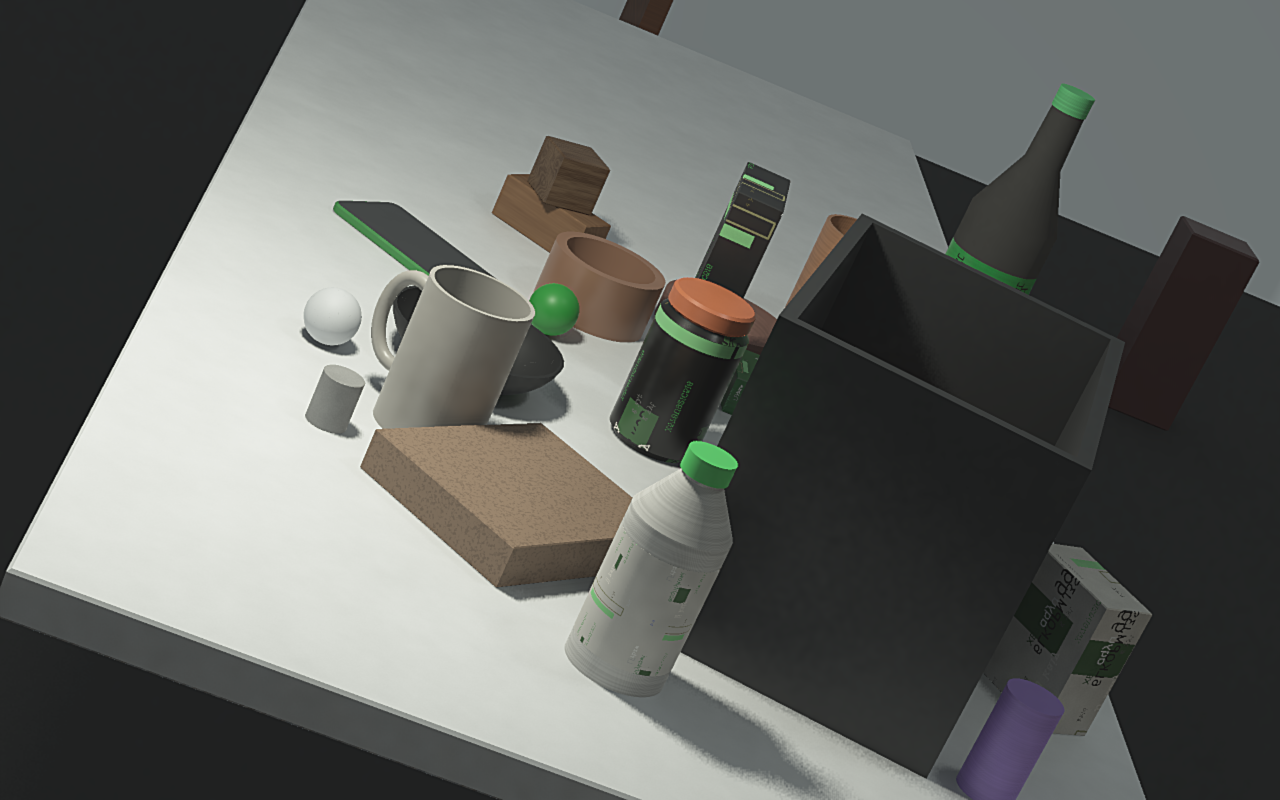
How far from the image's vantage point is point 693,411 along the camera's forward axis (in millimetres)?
1788

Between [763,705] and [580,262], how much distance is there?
54.4cm

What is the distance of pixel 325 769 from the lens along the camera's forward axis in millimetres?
2721

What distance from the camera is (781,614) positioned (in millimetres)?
1523

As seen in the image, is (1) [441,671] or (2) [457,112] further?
(2) [457,112]

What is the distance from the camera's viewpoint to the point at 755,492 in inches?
59.28

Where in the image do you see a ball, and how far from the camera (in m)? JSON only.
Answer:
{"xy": [332, 316], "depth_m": 1.724}

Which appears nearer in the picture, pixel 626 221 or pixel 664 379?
pixel 664 379

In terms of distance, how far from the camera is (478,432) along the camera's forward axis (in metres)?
1.643

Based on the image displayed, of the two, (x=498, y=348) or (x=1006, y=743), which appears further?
(x=498, y=348)

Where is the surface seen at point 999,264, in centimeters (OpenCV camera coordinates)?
(29.0, -10.9, 204.9)

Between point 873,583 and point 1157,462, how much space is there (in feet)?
11.580

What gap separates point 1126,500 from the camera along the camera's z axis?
4.640 metres

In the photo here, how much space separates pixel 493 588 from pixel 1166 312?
12.164 ft

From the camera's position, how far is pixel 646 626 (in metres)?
1.448

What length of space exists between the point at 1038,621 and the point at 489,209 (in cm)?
69.4

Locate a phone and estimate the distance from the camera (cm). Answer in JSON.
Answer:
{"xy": [402, 236], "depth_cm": 198.1}

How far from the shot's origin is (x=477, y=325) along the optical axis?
1620 millimetres

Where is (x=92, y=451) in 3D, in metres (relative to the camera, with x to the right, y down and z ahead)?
(-0.316, 0.030, 1.466)
